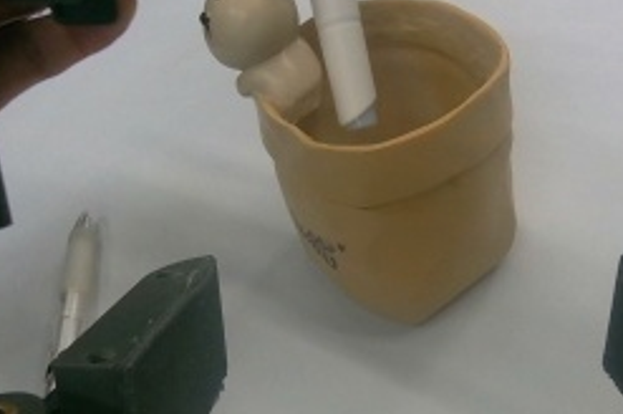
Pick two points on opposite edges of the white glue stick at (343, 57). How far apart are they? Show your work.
Actual size: about 1.2 cm
Opposite edges: (325, 61), (367, 52)
Size in the image = sqrt((367 - 325)^2 + (61 - 52)^2) = 43 px
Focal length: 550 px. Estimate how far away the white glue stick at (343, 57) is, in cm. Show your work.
Depth = focal length * actual size / size in the image = 550 * 1.2 / 43 = 15.3 cm
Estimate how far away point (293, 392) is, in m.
0.183
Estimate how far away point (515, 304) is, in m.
0.187
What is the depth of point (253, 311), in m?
0.208
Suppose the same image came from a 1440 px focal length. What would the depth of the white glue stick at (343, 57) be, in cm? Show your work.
Depth = focal length * actual size / size in the image = 1440 * 1.2 / 43 = 40.2 cm
